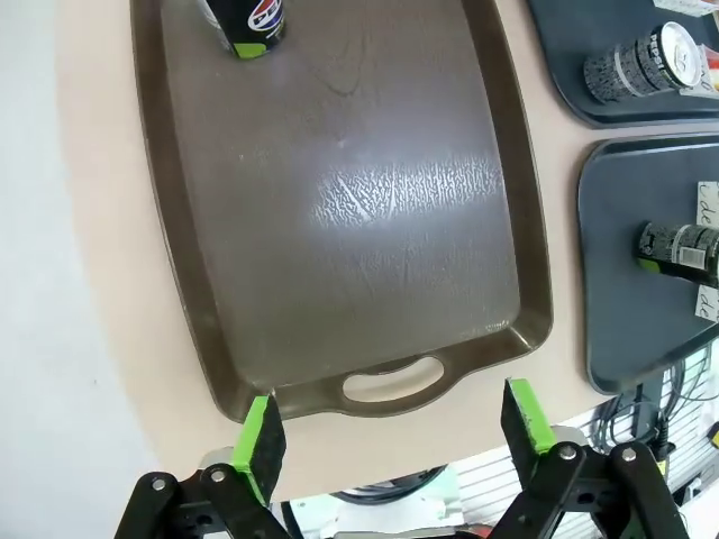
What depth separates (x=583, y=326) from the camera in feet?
1.192

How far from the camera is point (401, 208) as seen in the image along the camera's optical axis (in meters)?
0.309

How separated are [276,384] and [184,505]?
0.245 m

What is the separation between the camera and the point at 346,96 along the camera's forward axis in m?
0.283

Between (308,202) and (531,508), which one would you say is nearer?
(531,508)

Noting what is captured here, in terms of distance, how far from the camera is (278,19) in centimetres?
22.4

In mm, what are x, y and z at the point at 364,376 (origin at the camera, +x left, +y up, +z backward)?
(2, -73, -335)

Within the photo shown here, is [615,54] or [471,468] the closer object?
[615,54]

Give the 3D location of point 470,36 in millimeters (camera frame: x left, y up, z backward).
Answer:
(-85, 211, -285)

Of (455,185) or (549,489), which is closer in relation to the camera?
(549,489)

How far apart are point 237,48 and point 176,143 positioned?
85 mm

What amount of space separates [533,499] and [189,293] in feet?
0.877

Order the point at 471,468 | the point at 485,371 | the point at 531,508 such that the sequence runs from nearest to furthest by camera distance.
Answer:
1. the point at 531,508
2. the point at 485,371
3. the point at 471,468

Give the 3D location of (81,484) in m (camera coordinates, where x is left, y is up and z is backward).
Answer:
(0.310, -0.211, -0.326)

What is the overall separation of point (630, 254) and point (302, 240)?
1.058 ft

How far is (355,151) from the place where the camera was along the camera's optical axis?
294mm

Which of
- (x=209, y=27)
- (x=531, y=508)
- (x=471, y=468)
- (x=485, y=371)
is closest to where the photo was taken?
(x=531, y=508)

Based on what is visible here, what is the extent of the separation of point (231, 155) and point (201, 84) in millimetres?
63

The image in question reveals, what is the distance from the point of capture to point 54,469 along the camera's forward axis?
0.318 metres

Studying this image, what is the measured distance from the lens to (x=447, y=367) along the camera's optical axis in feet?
1.084

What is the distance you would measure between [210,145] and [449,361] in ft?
0.848

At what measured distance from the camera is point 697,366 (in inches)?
23.87

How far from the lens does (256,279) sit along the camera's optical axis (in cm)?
30.4
